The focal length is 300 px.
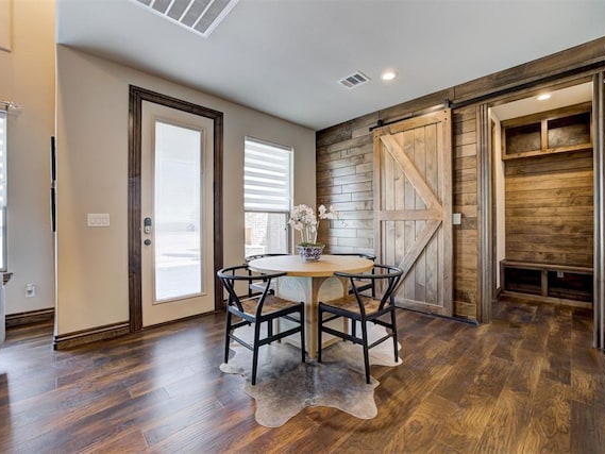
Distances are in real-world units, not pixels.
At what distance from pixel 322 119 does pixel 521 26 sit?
2529mm

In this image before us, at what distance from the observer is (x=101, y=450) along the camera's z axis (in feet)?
4.82

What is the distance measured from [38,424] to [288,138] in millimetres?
3882

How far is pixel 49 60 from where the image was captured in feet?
11.2

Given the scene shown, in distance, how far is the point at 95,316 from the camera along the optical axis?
283cm

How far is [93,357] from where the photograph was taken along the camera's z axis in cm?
247

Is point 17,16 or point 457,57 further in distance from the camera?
point 17,16

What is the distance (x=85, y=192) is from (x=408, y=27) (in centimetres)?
312

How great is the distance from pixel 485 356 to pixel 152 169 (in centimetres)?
356

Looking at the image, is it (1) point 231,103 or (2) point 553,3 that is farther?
(1) point 231,103

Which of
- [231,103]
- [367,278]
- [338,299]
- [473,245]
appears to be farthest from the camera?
[231,103]

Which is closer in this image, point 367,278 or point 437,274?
point 367,278

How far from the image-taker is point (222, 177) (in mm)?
3674

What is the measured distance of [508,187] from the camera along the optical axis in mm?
4410

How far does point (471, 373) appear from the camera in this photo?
2.10m

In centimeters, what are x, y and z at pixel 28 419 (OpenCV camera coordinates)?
(-152, 107, 171)

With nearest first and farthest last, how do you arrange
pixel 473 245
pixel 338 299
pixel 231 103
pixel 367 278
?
pixel 367 278, pixel 338 299, pixel 473 245, pixel 231 103

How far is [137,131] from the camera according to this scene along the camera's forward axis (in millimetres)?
3050

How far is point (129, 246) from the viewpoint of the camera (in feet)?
9.90

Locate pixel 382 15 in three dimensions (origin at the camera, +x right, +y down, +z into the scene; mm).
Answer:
(594, -1567, 2178)

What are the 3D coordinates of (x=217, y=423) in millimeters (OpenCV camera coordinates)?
(-461, 1073, 1638)

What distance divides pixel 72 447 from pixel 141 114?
9.10ft

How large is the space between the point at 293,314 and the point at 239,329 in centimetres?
79
